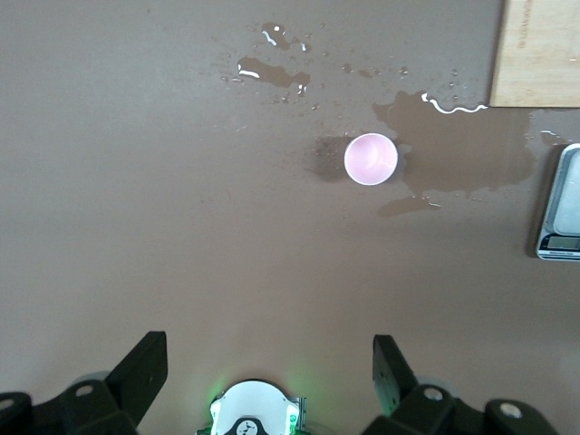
Comparing the surface at (208, 124) and the surface at (245, 373), the smaller distance from the camera belongs to the surface at (208, 124).
The camera sees the surface at (386, 317) at a depth of 0.690 meters.
Along the camera's viewing axis, the surface at (424, 168) is 0.604 meters out.
Of the surface at (72, 51) and the surface at (507, 294), the one nearer the lens is the surface at (72, 51).
The Euclidean distance from the surface at (507, 294) to the surface at (72, 51) measures 0.879 meters.
The z-distance from the camera to the surface at (178, 265) is 0.667 meters.
